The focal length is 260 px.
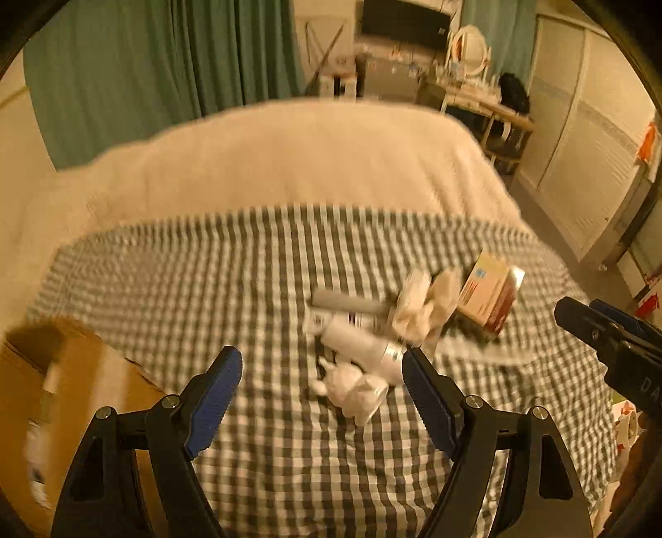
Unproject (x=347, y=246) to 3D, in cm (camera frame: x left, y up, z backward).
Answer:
(-3.4, 4.9, -32.9)

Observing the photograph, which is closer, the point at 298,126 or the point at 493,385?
the point at 493,385

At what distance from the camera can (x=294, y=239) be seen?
33.3 centimetres

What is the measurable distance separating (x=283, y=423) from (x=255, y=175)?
13.58 inches

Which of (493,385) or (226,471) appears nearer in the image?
(226,471)

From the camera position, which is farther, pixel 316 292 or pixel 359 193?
pixel 359 193

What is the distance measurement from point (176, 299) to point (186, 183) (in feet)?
0.690

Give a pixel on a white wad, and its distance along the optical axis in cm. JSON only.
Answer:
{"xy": [352, 387], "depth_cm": 21.3}

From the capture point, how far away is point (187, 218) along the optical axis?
0.350 metres

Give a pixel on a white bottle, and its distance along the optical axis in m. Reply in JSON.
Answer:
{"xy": [364, 346], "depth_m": 0.231}

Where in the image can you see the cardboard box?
(62, 397)

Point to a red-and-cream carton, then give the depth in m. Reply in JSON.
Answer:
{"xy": [490, 296], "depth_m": 0.261}

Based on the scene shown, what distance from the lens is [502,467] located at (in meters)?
0.165

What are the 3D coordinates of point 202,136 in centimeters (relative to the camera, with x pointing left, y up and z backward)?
(24.0, 29.8, -41.4)

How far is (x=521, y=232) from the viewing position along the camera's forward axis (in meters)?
0.341

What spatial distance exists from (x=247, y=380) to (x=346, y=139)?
1.347 ft

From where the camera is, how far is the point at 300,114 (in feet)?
1.400

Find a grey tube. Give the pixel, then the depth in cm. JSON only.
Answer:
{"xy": [348, 304], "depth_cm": 27.8}

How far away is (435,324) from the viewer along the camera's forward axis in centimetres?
23.1

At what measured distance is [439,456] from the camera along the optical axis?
0.188 metres

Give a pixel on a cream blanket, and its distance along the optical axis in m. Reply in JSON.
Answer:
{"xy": [290, 166], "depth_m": 0.373}

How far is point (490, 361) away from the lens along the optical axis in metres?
0.247

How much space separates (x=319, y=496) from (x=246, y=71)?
92.84 inches
